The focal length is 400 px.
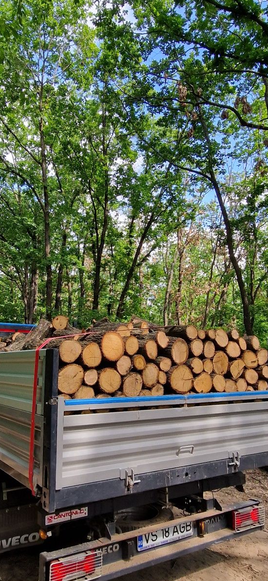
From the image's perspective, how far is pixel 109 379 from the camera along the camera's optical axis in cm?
294

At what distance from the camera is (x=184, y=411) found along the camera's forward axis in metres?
3.15

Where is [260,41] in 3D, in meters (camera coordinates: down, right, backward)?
(-4.88, 2.48, -8.28)

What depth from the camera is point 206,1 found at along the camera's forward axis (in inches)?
320

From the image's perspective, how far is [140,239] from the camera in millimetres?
17527

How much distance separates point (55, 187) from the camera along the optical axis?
1759cm

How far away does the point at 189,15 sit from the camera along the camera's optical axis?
942cm

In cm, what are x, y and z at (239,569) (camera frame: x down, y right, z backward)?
(262, 99, -371)

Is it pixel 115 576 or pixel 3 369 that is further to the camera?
pixel 3 369

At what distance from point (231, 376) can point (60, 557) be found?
86.8 inches

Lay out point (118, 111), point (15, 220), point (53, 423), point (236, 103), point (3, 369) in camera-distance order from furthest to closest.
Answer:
point (15, 220), point (118, 111), point (236, 103), point (3, 369), point (53, 423)

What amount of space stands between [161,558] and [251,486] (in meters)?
3.64

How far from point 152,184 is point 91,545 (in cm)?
1383

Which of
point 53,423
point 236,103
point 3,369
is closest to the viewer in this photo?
point 53,423

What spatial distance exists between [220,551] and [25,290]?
20026 millimetres

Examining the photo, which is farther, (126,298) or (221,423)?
(126,298)

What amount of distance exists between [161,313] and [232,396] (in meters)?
24.0

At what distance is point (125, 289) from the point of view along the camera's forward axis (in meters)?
17.5

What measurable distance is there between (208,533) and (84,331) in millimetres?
2094

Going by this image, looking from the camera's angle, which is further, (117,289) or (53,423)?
(117,289)

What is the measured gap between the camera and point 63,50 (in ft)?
47.5

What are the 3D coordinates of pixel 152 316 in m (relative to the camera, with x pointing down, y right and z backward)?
(1.77, 1.18, -26.82)

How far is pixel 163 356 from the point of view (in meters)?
3.45
